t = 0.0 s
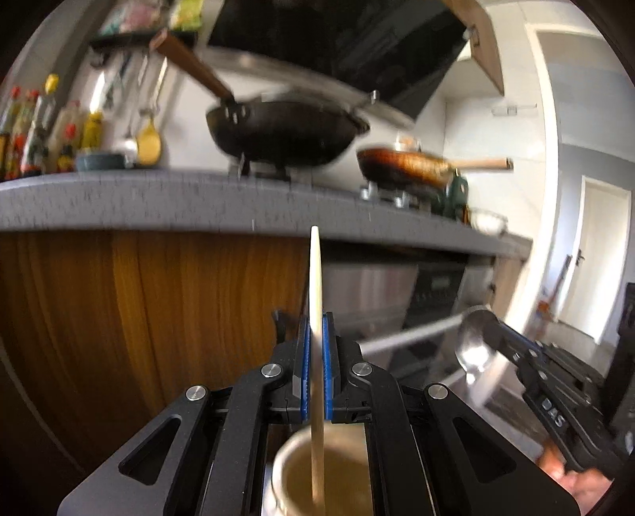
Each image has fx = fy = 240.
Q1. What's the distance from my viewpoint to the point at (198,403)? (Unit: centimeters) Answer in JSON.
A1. {"value_cm": 6.0}

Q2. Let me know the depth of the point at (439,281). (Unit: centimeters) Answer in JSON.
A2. {"value_cm": 43.5}

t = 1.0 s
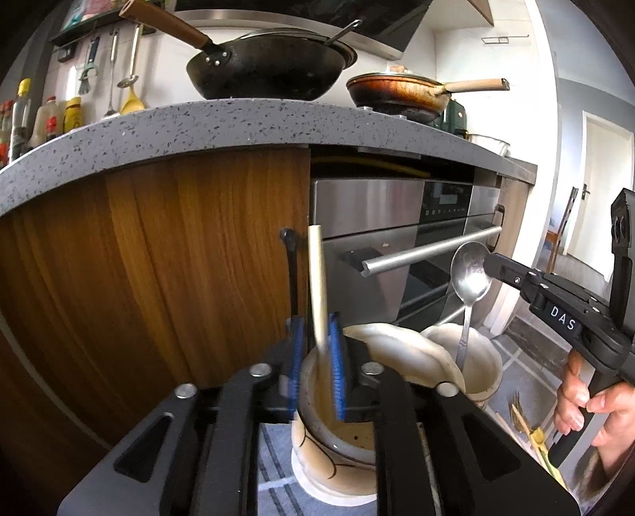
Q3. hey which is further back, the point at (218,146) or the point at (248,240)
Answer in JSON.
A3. {"value": "point at (248,240)"}

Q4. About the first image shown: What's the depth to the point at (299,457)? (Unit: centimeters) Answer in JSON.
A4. {"value_cm": 10.9}

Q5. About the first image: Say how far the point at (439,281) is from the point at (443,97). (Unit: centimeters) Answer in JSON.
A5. {"value_cm": 127.5}

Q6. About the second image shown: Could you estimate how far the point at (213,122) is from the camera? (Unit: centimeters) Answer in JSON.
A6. {"value_cm": 16.3}

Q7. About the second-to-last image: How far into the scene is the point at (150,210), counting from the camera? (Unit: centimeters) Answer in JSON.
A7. {"value_cm": 16.2}

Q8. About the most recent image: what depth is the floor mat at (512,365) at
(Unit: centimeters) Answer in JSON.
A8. {"value_cm": 25.8}

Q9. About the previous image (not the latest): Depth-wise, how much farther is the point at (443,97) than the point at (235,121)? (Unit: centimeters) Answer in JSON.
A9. {"value_cm": 68.2}

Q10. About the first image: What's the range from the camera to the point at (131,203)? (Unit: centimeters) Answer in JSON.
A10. {"value_cm": 15.1}

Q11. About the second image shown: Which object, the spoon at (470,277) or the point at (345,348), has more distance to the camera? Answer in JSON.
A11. {"value": "spoon at (470,277)"}

